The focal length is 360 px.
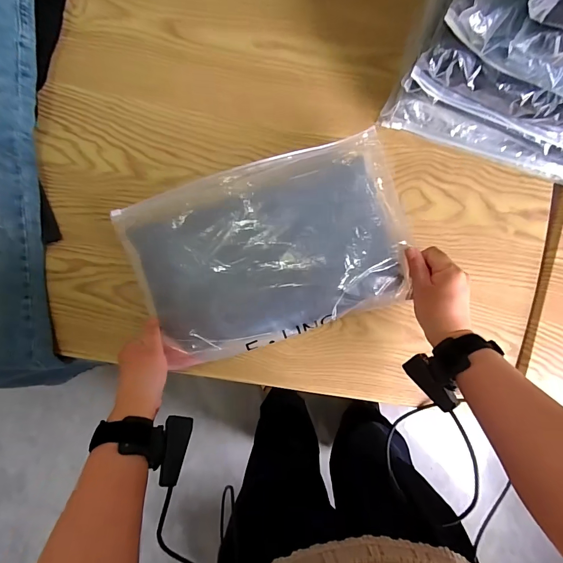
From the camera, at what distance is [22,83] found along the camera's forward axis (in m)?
0.448

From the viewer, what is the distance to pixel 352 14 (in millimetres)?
517

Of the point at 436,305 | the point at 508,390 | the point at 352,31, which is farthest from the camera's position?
the point at 352,31

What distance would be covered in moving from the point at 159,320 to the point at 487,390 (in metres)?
0.371

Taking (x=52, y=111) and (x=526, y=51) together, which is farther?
(x=52, y=111)

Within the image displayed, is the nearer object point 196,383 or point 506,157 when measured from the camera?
point 506,157

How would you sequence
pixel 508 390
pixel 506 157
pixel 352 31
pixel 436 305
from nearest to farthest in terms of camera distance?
pixel 508 390 → pixel 436 305 → pixel 506 157 → pixel 352 31

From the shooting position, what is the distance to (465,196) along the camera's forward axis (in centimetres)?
50.3

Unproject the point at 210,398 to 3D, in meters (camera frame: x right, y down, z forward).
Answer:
(-0.245, 0.400, 1.238)

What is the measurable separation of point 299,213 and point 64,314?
0.346 metres

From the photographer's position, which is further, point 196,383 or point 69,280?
point 196,383

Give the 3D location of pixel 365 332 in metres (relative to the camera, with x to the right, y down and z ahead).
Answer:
(0.118, 0.071, 0.504)

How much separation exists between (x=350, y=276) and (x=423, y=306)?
3.54 inches

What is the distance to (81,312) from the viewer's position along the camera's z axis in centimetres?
49.2

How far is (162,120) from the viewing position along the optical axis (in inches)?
19.63

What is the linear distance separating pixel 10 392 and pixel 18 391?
0.023 metres

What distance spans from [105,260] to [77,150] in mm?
156

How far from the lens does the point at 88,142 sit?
49.8 centimetres

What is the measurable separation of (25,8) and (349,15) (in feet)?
1.379

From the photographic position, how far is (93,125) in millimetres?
500

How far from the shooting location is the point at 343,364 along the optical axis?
1.644ft

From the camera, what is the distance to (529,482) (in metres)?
0.309

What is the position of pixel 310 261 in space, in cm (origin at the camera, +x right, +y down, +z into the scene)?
(3.6, -2.5, 44.1)
